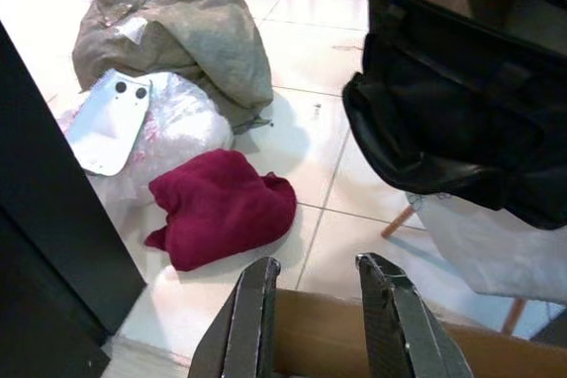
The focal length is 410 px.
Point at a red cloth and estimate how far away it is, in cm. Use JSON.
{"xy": [226, 211], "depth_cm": 91.0}
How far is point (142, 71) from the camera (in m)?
1.03
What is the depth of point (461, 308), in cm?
89.1
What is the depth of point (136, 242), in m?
1.00
